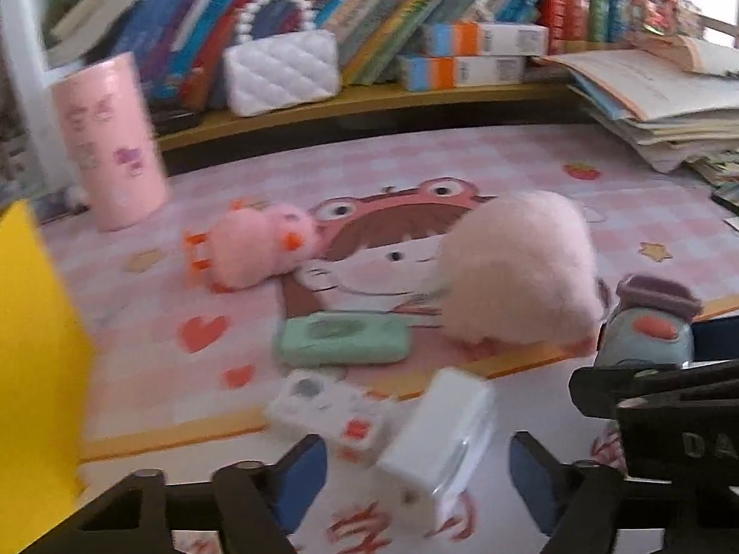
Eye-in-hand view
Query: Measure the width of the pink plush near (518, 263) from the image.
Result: 0.073 m.
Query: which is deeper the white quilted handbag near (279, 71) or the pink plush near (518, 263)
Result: The white quilted handbag.
